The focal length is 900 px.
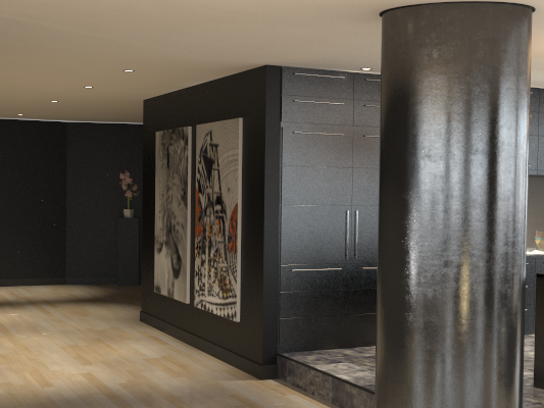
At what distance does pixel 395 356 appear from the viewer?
5269 millimetres

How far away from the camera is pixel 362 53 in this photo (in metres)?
7.05

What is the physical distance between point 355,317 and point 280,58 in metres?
2.46

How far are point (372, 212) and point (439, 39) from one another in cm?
329

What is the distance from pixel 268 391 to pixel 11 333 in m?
4.06

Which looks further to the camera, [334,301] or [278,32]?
[334,301]

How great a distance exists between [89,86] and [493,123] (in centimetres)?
580

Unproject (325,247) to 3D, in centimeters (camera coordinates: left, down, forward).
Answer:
(-48, 39, 804)

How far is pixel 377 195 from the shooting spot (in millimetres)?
8248

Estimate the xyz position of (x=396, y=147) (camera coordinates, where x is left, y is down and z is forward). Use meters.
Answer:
(-0.73, -0.33, 5.26)

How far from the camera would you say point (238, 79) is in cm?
837

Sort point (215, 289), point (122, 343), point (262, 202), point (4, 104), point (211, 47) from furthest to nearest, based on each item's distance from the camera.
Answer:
point (4, 104) > point (122, 343) > point (215, 289) > point (262, 202) > point (211, 47)

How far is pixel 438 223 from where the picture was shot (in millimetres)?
5110

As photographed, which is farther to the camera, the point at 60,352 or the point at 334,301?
the point at 60,352

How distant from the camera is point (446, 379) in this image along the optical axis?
5.10m

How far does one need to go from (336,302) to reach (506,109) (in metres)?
3.43

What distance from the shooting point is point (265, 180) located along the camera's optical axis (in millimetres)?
7809

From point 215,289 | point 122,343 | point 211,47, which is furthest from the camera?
point 122,343

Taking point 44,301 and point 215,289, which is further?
point 44,301

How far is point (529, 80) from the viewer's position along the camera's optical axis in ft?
17.0

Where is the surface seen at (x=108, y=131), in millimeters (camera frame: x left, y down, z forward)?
(2744, -1226, 15373)

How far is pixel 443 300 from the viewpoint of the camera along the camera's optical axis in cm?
510

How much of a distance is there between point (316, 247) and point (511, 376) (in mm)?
3109
